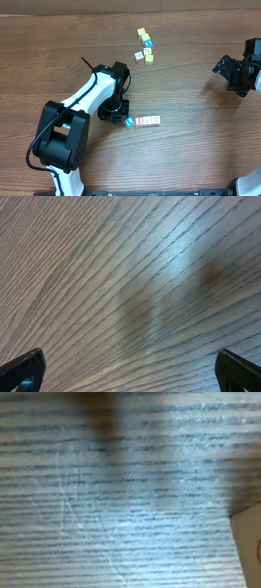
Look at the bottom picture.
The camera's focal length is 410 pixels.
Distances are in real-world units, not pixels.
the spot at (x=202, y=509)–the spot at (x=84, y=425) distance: 3.9 cm
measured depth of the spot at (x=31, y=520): 10.8 cm
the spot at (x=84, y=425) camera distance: 8.8 cm
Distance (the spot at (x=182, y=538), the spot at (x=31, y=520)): 4.1 cm
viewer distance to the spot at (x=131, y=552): 11.8 cm
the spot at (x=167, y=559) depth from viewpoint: 12.1 cm
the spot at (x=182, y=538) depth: 11.5 cm
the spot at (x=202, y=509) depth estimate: 10.7 cm
